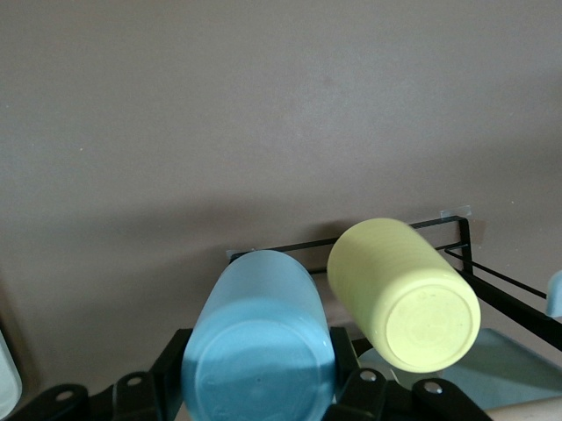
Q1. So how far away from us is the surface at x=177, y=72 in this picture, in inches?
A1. Its depth is about 11.6 in.

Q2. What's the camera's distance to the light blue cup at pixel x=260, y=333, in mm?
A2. Roughly 126 mm from the viewpoint.

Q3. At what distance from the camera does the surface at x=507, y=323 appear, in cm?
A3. Estimated at 36.0 cm.

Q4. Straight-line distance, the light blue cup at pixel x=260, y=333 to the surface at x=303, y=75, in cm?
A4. Around 24.5 cm.

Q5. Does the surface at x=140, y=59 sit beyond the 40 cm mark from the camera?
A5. No.

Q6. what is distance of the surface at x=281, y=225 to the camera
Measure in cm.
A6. The surface at x=281, y=225 sits about 32.3 cm away.

